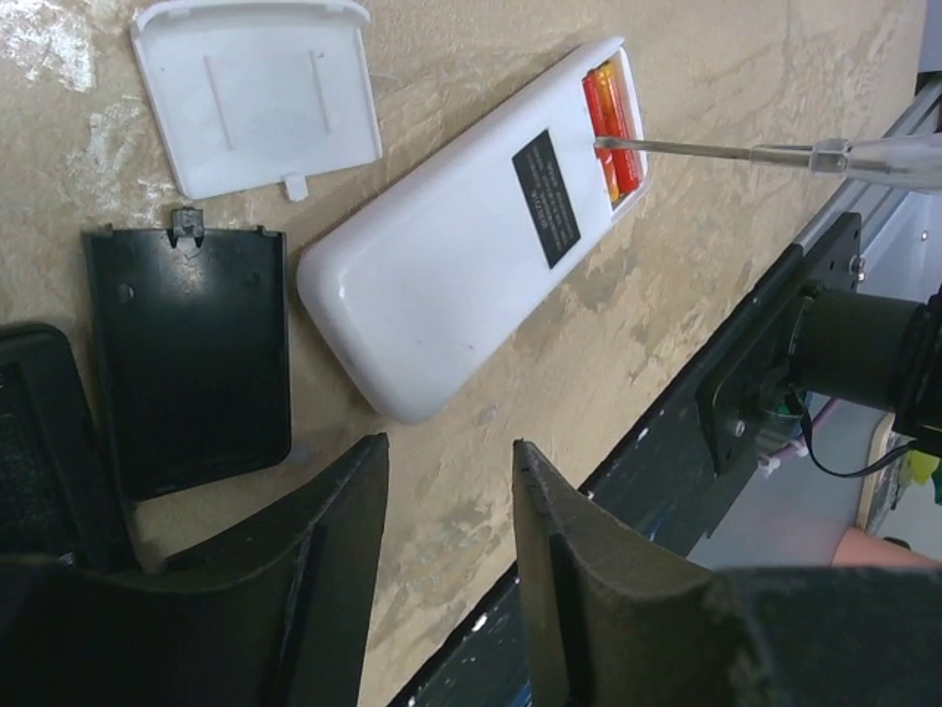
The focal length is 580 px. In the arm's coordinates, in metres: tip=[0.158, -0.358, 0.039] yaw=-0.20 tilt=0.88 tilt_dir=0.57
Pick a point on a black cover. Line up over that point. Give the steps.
Black cover: pixel (187, 298)
Going straight down, the gripper lands at: (385, 420)
Error right in the image ≈ -0.051 m
Error up in the image ≈ 0.043 m
Image right, in the arm's axes = (cos(yaw), sin(yaw)) = (cos(-0.20), sin(-0.20)) = (0.980, -0.199)
Image up, in the arm's axes = (-sin(yaw), cos(yaw)) = (0.199, 0.980)
Move = error right * image right + error up * image up = -0.051 * (0.980, -0.199) + 0.043 * (0.199, 0.980) = (-0.041, 0.052) m
Goal = tip + move = (0.158, -0.358) + (-0.041, 0.052) = (0.117, -0.306) m
Distance to move = sqrt((-0.041)^2 + 0.052^2) = 0.066 m
Lined up already (within 0.02 m)? 0.066 >= 0.02, so no
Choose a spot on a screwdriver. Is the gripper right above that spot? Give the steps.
Screwdriver: pixel (907, 162)
Going straight down, the gripper lands at: (385, 420)
Error right in the image ≈ 0.071 m
Error up in the image ≈ 0.073 m
Image right, in the arm's axes = (cos(yaw), sin(yaw)) = (cos(-0.20), sin(-0.20)) = (0.980, -0.199)
Image up, in the arm's axes = (-sin(yaw), cos(yaw)) = (0.199, 0.980)
Move = error right * image right + error up * image up = 0.071 * (0.980, -0.199) + 0.073 * (0.199, 0.980) = (0.084, 0.057) m
Goal = tip + move = (0.158, -0.358) + (0.084, 0.057) = (0.242, -0.301) m
Distance to move = sqrt(0.084^2 + 0.057^2) = 0.102 m
Lined up (within 0.02 m)? 0.102 >= 0.02, so no
